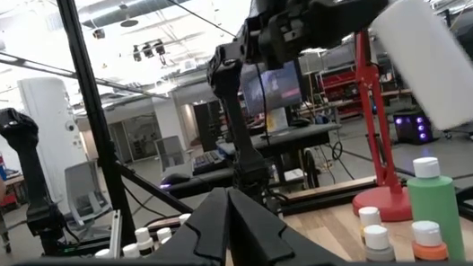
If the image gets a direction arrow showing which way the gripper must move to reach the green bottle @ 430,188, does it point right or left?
right
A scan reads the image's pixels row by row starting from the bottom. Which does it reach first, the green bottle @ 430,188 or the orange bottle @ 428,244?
the orange bottle
